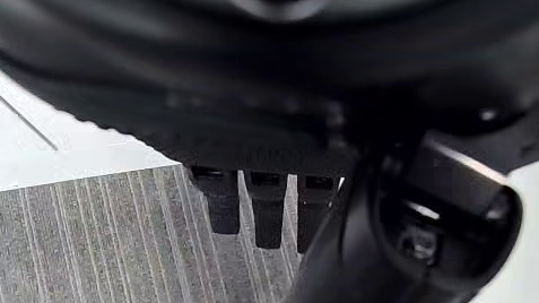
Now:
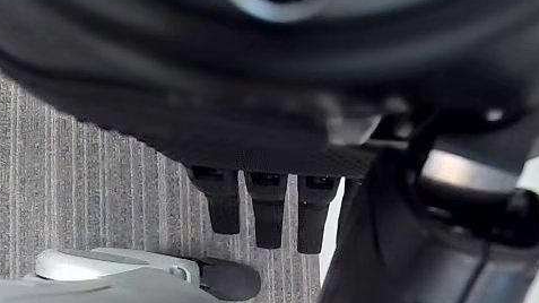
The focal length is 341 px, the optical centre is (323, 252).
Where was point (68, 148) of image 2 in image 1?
[84, 246]
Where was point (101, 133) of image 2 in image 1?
[111, 222]
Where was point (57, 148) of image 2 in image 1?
[74, 249]
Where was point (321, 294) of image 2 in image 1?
moved
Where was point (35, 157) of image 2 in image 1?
[57, 263]
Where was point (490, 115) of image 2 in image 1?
on the gripper
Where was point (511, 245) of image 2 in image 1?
on the gripper
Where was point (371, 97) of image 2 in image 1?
on the gripper
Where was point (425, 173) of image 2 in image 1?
moved
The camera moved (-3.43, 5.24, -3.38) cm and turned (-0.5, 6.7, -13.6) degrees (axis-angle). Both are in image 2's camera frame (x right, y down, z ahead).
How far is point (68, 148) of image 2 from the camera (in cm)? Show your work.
In image 1: (84, 246)
Lens distortion: small
With the camera's turn undone = (84, 246) rotated by (0.5, -6.7, 13.6) degrees = (29, 176)
Parallax in x = 29 - 68 = -39 px
Pixels from centre = 29 - 323 = -294 px
Depth = (focal length * move right - pixels from centre * move ahead) / parallax = (341 * (-3.43) - (-294) * (-3.38)) / (-39) = (-1169.63 - 993.72) / (-39) = -2163.35 / (-39) = 55.5 cm
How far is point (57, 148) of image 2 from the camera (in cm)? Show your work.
In image 1: (74, 249)
Lens distortion: small
With the camera's turn undone = (74, 249) rotated by (0.5, -6.7, 13.6) degrees = (16, 176)
Parallax in x = 16 - 57 = -41 px
Pixels from centre = 16 - 323 = -307 px
Depth = (focal length * move right - pixels from centre * move ahead) / parallax = (341 * (-3.43) - (-307) * (-3.38)) / (-41) = (-1169.63 - 1037.66) / (-41) = -2207.29 / (-41) = 53.8 cm
